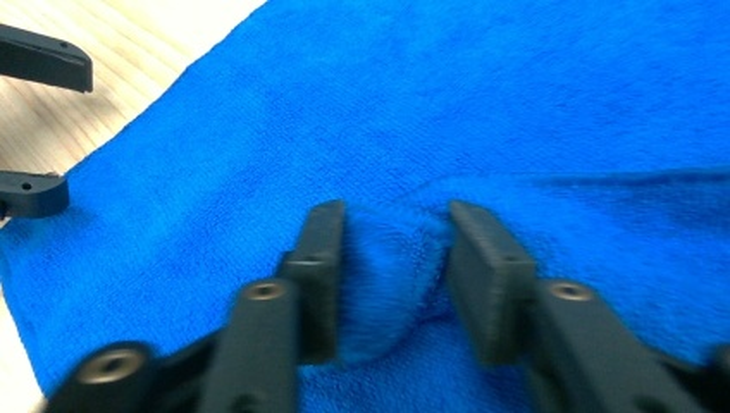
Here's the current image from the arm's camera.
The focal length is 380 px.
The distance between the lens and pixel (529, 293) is 0.072 m.
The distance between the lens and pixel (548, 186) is 0.110 m.
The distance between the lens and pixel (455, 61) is 0.160 m.
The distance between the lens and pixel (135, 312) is 0.142 m.
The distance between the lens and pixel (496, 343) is 0.074 m.
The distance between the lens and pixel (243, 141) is 0.164 m.
